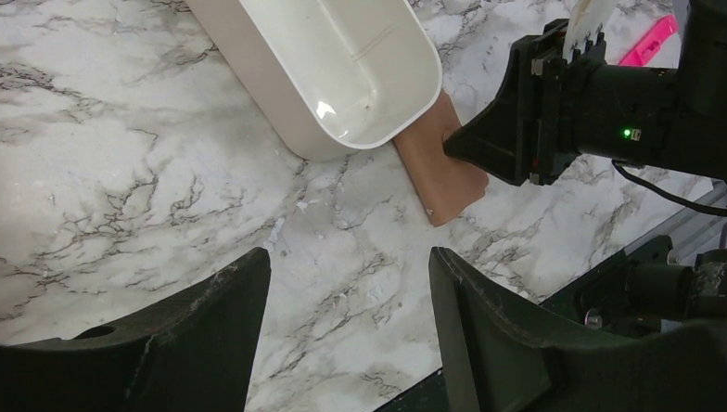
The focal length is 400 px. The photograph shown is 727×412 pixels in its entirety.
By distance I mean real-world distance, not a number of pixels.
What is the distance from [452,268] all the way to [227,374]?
6.7cm

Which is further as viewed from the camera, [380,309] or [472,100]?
[472,100]

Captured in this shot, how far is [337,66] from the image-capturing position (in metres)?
0.320

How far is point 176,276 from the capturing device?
264mm

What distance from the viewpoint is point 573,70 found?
23.3 cm

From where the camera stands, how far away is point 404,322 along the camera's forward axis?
1.117ft

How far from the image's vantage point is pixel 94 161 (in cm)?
24.7

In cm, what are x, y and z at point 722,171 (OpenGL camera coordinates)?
(18.8, 1.8, -20.4)

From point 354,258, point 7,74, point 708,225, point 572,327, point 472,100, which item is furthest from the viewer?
point 708,225

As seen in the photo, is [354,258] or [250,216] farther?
[354,258]

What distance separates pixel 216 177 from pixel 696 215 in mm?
648

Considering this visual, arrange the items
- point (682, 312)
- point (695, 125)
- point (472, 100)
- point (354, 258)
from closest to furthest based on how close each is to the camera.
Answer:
point (695, 125) → point (354, 258) → point (472, 100) → point (682, 312)

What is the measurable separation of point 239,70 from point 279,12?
2.55 inches

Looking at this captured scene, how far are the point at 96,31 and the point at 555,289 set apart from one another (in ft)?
1.502

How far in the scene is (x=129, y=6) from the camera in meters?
0.259

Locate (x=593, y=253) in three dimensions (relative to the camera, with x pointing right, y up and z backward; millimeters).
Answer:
(267, -55, -457)

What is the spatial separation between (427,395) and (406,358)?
4.2 centimetres

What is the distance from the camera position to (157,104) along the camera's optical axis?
0.264 meters

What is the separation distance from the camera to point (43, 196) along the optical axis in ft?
0.771

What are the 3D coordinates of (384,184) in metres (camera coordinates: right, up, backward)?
(0.018, 0.018, -0.338)

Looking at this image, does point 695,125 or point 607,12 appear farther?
point 607,12

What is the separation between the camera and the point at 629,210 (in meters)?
0.492

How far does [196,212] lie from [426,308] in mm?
204
